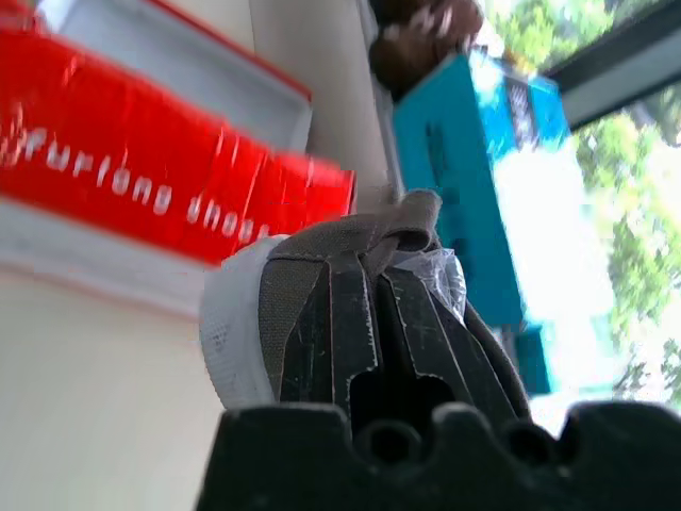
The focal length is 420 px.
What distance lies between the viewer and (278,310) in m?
0.119

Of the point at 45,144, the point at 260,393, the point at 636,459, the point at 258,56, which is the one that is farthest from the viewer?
the point at 258,56

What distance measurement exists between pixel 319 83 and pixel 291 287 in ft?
1.305

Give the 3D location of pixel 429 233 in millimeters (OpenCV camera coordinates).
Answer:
(27, -6, 121)

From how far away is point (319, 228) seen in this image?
13.4cm

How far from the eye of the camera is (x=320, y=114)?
1.483ft

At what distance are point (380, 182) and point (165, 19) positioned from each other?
0.260 m

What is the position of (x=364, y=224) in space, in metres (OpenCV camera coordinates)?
(0.009, -0.009, 0.128)

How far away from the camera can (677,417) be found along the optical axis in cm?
5.3

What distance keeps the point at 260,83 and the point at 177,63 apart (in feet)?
0.271

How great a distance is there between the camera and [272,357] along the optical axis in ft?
0.379

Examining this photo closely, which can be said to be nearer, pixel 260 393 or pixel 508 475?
pixel 508 475

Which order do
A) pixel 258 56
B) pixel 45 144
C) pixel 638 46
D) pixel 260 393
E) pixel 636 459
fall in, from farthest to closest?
1. pixel 638 46
2. pixel 258 56
3. pixel 45 144
4. pixel 260 393
5. pixel 636 459

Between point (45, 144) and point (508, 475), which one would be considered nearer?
point (508, 475)

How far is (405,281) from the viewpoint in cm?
8.4

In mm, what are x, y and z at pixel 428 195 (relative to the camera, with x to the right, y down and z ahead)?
(31, -19, 138)

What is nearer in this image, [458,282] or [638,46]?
[458,282]

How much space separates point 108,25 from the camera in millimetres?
333

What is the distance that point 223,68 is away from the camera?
0.389 meters

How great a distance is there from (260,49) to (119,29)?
0.446 feet

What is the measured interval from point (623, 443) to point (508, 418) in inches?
0.57

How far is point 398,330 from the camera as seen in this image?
7.0 centimetres
